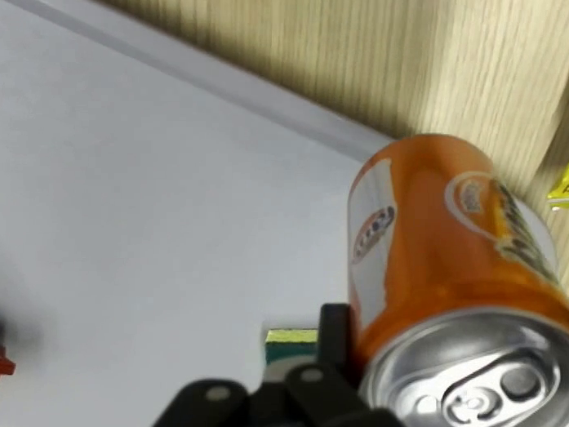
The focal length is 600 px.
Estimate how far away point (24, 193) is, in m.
0.293
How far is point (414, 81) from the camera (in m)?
0.270
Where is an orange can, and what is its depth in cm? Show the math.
Location: (468, 335)
Edge pixels: (351, 336), (556, 277)
Size in pixels = √((556 - 351)² + (336 - 277)²) = 213 px
True size ≈ 5.0 cm
Depth = focal length · true size / size in pixels = 600 · 5.0 / 213 = 14.1 cm
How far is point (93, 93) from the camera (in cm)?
26.7
